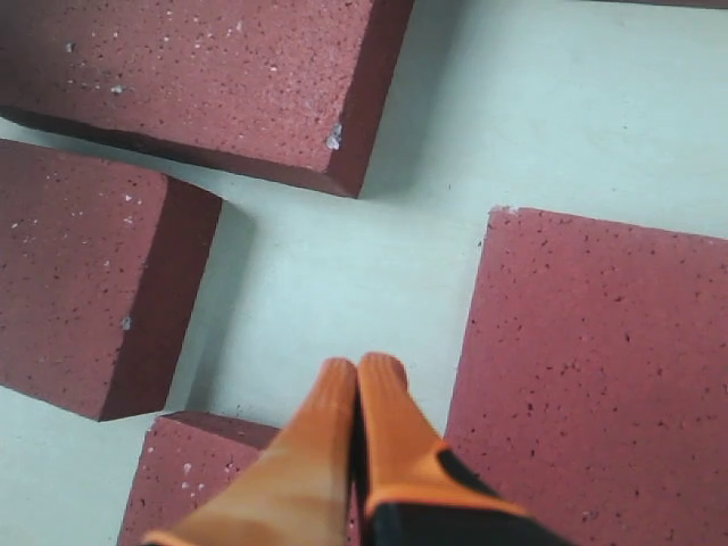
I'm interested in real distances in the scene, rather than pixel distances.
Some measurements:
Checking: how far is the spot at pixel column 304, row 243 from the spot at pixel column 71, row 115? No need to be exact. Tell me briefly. Just about 138 mm.
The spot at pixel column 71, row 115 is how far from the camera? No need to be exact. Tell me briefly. Approximately 295 mm.
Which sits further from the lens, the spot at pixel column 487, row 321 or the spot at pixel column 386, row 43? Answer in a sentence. The spot at pixel column 386, row 43 is the more distant one.
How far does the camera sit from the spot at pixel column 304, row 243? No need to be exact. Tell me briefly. Looks like 298 mm.
